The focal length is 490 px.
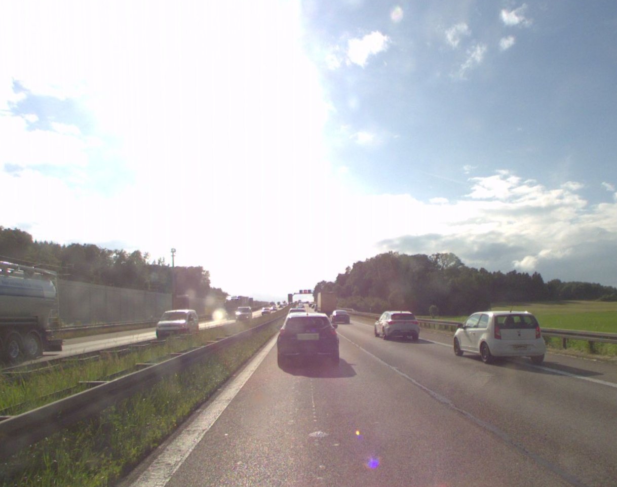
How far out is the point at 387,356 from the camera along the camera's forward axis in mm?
15965

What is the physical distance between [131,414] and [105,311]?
61.5 meters

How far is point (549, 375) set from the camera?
36.1 ft

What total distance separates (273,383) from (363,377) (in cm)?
211

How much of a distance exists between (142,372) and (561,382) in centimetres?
824

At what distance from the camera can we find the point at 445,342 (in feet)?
72.6

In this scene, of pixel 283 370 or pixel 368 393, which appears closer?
pixel 368 393

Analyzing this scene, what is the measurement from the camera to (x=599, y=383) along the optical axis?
965 centimetres

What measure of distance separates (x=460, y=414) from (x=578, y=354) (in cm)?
1049

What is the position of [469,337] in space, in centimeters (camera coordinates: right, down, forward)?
(493, 285, 1486)

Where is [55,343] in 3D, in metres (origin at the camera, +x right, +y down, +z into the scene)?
(-10.96, 4.29, 20.77)

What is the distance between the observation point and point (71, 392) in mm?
5588

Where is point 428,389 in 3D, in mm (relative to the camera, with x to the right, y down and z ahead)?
(2261, 2716, 9030)

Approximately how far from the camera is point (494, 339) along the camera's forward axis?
13.3 m

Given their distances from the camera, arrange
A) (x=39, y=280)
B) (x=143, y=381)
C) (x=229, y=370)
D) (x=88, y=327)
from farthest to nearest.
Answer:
(x=88, y=327), (x=39, y=280), (x=229, y=370), (x=143, y=381)

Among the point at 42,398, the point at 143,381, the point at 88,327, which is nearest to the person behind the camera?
the point at 42,398

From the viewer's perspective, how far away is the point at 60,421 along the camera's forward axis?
4.37m

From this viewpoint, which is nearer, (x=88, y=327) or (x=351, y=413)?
(x=351, y=413)

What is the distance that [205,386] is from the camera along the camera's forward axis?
8.94 meters

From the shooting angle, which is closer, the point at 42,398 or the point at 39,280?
the point at 42,398

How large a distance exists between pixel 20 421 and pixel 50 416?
2.03 feet

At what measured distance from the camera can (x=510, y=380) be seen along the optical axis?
1009cm

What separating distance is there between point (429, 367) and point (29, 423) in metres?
10.5
